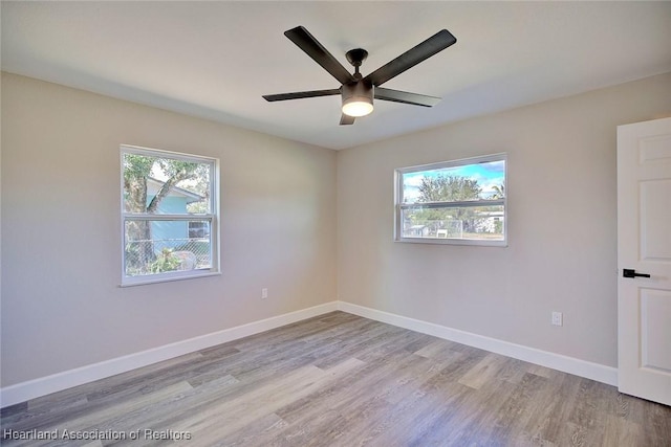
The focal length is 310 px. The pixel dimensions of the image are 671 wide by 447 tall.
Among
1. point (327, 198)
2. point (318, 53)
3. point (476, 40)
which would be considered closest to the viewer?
point (318, 53)

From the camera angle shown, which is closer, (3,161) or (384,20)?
(384,20)

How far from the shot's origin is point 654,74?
2.36m

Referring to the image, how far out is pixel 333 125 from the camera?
3.53m

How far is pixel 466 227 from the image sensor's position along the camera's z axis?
343 cm

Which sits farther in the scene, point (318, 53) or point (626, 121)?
point (626, 121)

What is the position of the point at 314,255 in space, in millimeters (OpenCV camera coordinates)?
(-311, 471, 4469)

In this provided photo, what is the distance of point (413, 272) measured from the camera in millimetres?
3857

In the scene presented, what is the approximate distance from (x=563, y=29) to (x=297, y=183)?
10.3ft

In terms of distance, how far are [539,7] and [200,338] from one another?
12.5 ft

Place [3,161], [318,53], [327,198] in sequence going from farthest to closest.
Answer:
1. [327,198]
2. [3,161]
3. [318,53]

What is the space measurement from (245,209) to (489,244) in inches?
108

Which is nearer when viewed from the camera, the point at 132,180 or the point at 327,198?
the point at 132,180

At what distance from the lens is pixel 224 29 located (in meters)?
1.81

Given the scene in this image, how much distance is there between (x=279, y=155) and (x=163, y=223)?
5.37 feet

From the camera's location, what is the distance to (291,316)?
4125mm

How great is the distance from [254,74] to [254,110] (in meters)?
0.76

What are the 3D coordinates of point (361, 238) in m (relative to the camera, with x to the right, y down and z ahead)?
(0.37, 0.21, 4.46)

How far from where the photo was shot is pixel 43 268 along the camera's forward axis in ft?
7.93

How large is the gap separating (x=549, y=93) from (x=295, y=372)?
3335 millimetres

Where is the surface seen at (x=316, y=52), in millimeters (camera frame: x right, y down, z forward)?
(-98, -865, 1561)

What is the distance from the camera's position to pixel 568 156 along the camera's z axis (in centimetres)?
274

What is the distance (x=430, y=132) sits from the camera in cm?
369
